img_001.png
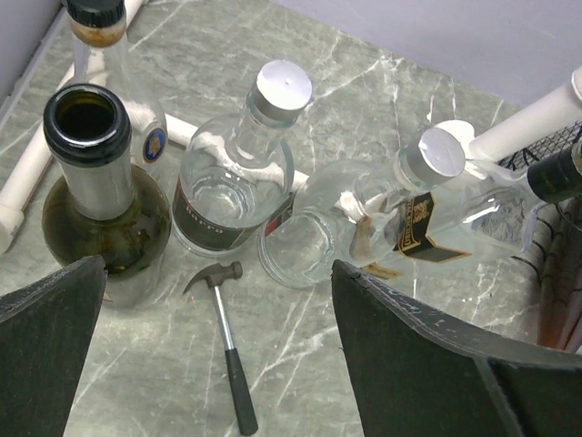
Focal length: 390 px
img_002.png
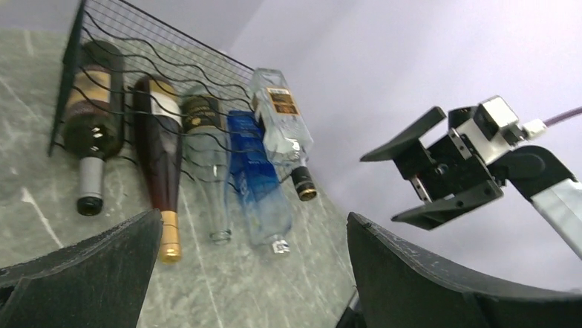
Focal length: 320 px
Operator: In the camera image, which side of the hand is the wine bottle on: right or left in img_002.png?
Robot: left
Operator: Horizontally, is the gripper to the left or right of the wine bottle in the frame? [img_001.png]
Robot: right
